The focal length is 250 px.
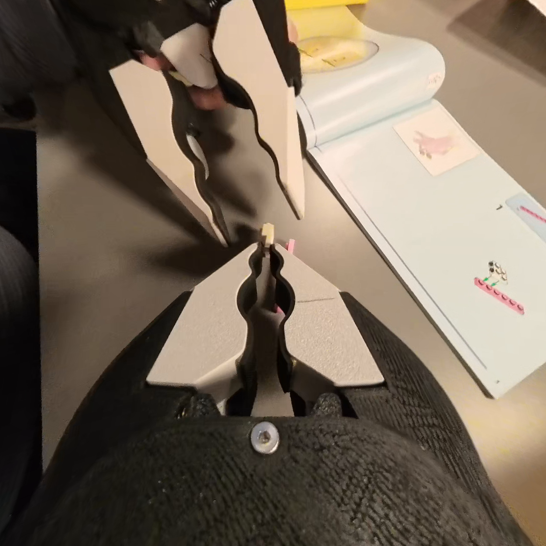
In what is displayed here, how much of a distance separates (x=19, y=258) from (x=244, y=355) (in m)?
0.242

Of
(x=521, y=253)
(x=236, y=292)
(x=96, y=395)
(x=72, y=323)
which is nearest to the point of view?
(x=96, y=395)

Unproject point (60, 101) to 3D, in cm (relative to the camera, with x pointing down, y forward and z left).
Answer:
(-14.6, 20.0, 18.0)

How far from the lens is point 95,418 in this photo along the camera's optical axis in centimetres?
5.7

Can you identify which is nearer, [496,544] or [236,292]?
[496,544]

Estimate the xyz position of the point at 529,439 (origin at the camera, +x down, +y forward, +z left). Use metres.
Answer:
(0.087, 0.134, -0.135)

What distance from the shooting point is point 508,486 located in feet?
0.418

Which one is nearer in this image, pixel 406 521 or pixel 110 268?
pixel 406 521

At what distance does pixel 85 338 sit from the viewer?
141 millimetres

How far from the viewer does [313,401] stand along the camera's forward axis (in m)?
0.073

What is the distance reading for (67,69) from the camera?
0.193 meters

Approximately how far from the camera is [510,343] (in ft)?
0.489

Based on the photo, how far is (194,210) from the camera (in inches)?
5.50

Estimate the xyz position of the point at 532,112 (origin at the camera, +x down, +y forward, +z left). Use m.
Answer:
(-0.139, 0.214, -0.224)

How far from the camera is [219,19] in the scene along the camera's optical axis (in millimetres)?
105

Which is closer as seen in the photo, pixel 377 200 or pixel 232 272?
pixel 232 272

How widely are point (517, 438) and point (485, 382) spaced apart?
0.029 m

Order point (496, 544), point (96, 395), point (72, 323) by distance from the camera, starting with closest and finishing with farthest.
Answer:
point (496, 544)
point (96, 395)
point (72, 323)

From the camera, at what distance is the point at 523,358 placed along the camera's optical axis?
14.7 centimetres

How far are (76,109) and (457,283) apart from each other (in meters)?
0.319

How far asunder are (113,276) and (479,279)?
23.5cm

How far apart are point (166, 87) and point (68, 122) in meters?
0.142

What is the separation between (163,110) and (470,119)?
24.3 cm
